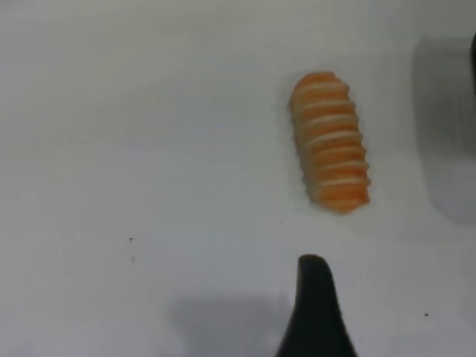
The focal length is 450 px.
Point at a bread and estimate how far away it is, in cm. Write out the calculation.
Position in the image: (331, 150)
Edge pixels: (314, 73), (345, 212)
Apparent size = √((345 − 314)² + (212 − 73)²) = 142 px
True size ≈ 14.8 cm
Depth = focal length × true size / apparent size = 450 × 14.8 / 142 = 46.9 cm
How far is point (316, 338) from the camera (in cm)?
8.8
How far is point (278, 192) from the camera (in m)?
0.471
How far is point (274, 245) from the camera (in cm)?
45.6
